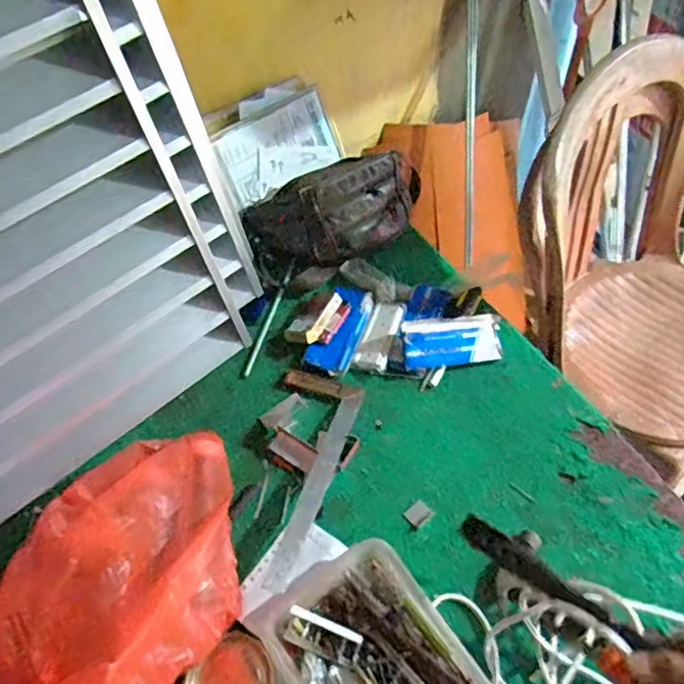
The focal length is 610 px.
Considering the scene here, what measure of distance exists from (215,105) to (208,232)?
0.788ft

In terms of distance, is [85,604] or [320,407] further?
[320,407]

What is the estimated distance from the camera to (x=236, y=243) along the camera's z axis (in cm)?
84.2

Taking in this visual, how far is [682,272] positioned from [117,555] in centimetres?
108.6

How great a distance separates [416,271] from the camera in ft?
3.21

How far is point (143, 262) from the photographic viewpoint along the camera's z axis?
2.445 ft

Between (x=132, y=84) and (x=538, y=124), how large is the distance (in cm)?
103.2

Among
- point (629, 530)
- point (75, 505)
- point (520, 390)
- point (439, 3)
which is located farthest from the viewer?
point (439, 3)

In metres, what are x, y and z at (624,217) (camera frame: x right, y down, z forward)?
(0.643, -0.283, 1.379)

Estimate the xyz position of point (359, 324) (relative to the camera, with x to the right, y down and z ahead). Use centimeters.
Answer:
(2.6, -2.6, 88.9)

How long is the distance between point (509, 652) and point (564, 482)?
0.21 metres

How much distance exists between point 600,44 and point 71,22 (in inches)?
41.37

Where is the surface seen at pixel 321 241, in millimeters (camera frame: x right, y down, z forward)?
(-31, -151, 910)

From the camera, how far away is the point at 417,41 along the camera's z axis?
1091mm

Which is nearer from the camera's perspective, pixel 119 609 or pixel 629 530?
pixel 119 609

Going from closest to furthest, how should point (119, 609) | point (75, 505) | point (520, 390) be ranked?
point (119, 609)
point (75, 505)
point (520, 390)

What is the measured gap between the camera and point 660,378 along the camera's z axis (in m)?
1.05

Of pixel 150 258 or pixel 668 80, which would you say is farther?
pixel 668 80

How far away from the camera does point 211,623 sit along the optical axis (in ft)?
2.11

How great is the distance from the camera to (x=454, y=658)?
24.88 inches

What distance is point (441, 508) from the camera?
2.497ft

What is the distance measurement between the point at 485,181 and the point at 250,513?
37.30 inches

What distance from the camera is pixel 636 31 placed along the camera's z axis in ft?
3.94
